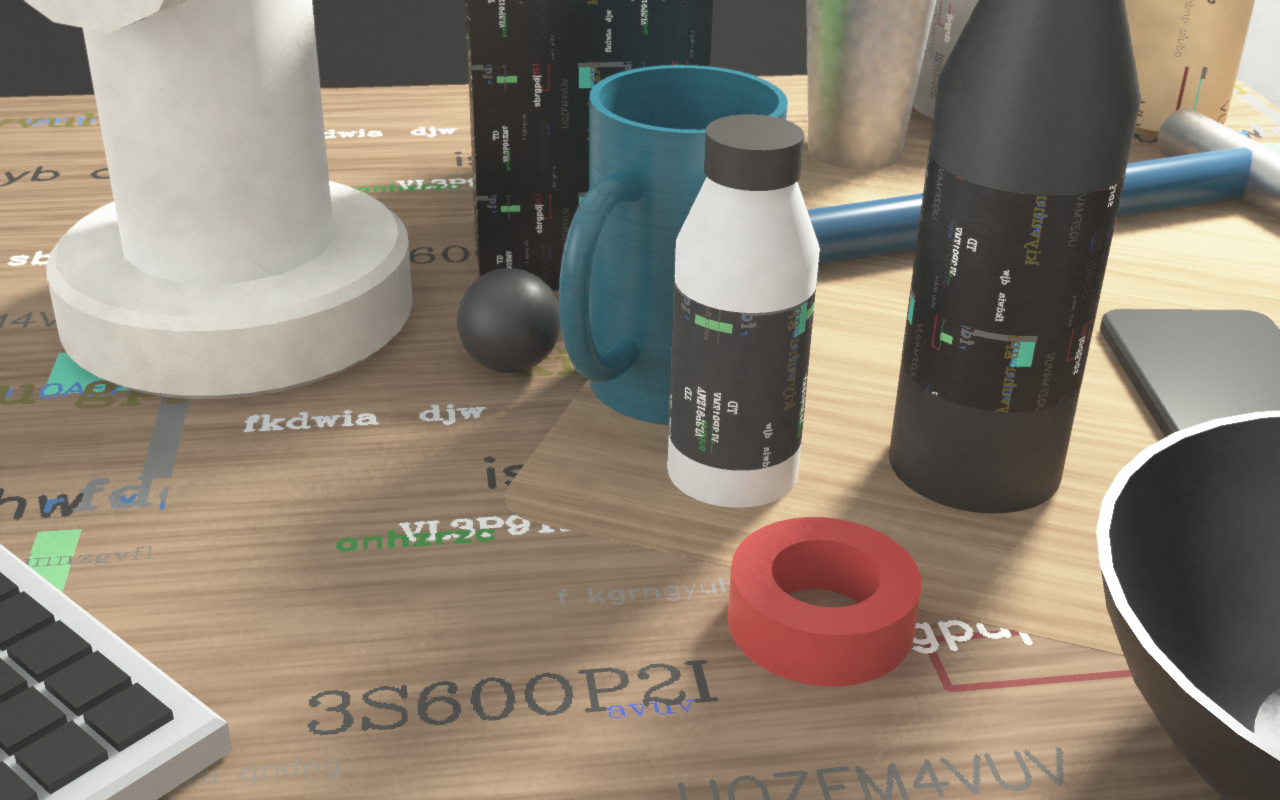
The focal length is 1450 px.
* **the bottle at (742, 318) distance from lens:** 18 in
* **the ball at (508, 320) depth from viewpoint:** 21 in
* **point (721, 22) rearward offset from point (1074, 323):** 24 in
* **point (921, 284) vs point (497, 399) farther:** Point (497, 399)
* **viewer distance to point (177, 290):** 21 in
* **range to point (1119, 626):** 14 in
